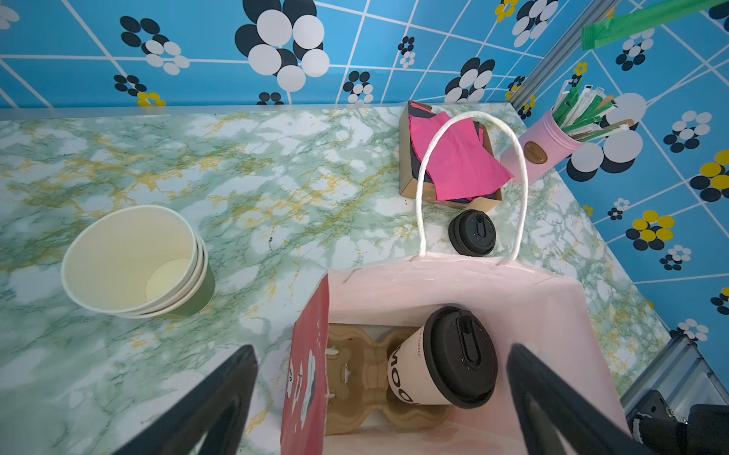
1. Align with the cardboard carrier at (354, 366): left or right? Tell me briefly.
From what I can see, left.
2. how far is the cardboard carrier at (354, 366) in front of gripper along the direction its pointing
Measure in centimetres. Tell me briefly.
About 15.6 cm.
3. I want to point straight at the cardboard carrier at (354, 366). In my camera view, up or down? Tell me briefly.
It's down.
